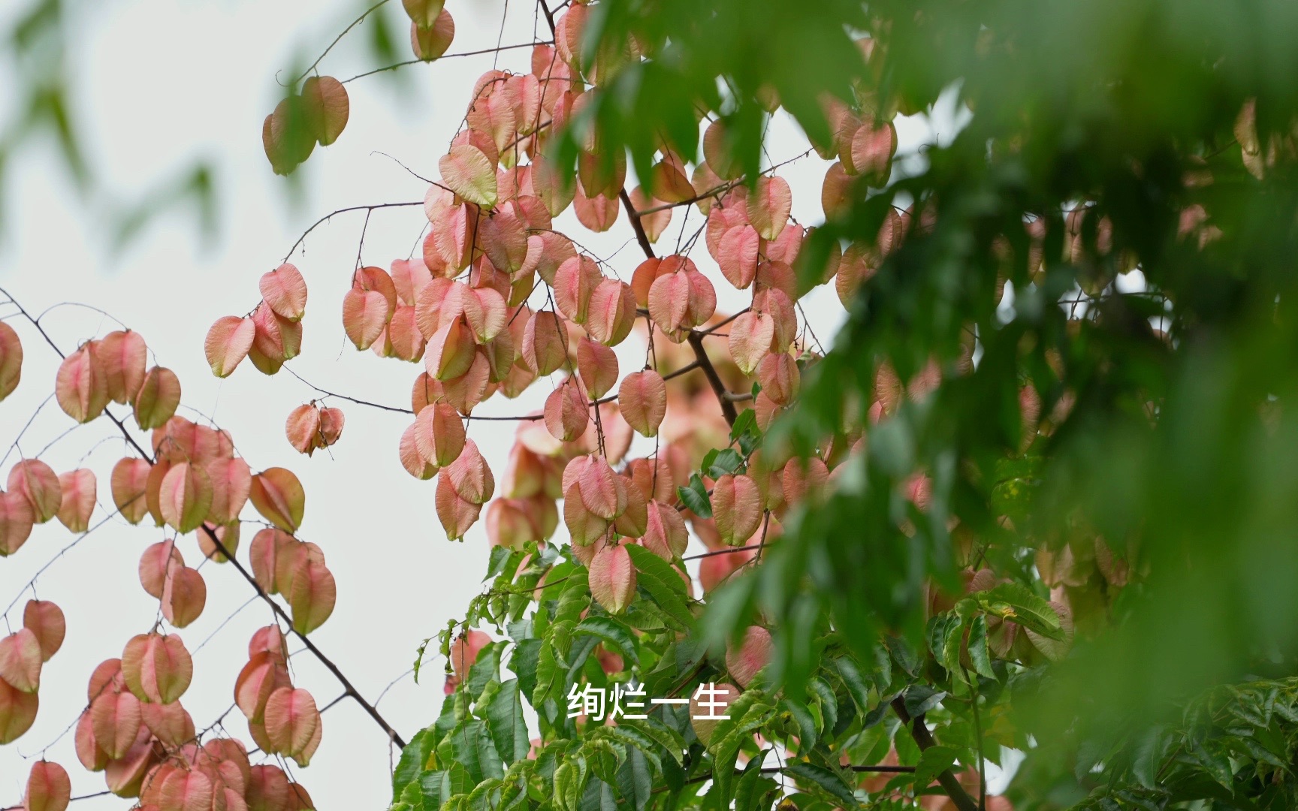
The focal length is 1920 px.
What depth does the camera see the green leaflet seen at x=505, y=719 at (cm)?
126.0
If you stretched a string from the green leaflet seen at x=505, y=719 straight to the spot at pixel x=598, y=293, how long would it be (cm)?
28.7
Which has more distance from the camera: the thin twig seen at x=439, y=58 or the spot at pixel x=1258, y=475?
thin twig seen at x=439, y=58
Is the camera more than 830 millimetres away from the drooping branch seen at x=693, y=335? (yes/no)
Yes
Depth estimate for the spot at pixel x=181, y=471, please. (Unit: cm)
130.7
